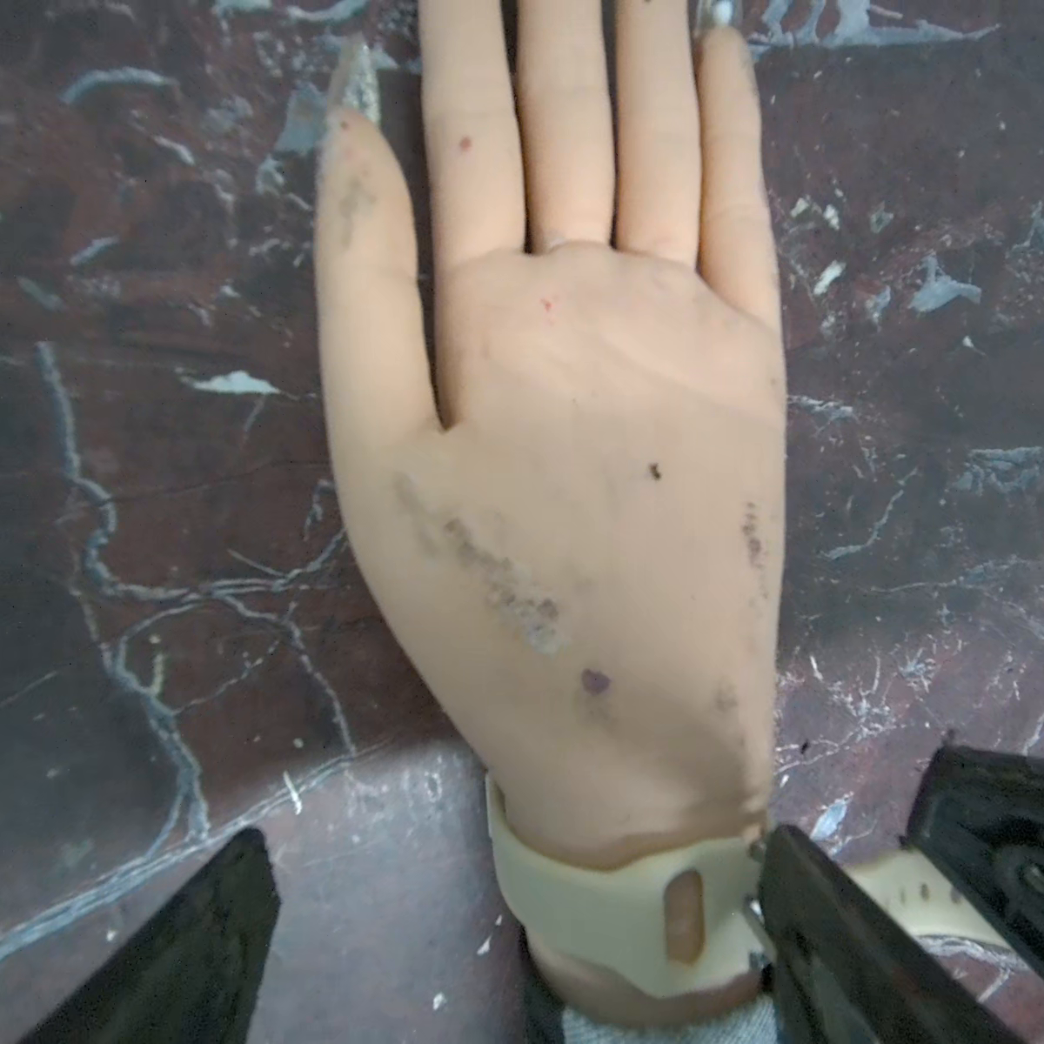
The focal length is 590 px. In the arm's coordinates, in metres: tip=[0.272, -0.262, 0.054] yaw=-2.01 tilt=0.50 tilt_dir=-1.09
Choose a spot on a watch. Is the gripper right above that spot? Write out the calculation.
Watch: at (595, 914)
Spot straight below the gripper: (499, 824)
Error right in the picture: about 0.014 m
Error up in the picture: about -0.011 m
Picture right, in the arm's axes = (cos(yaw), sin(yaw)) = (cos(-2.01), sin(-2.01)) = (-0.425, -0.905)
Picture up, in the arm's axes = (-sin(yaw), cos(yaw)) = (0.905, -0.425)
Move = error right * picture right + error up * picture up = 0.014 * (-0.425, -0.905) + (-0.011) * (0.905, -0.425) = (-0.016, -0.008) m
New position = tip + move = (0.272, -0.262) + (-0.016, -0.008) = (0.256, -0.270) m
Length of the move = sqrt((-0.016)^2 + (-0.008)^2) = 0.018 m
Lined up (within 0.02 m)? 0.018 < 0.02, so yes
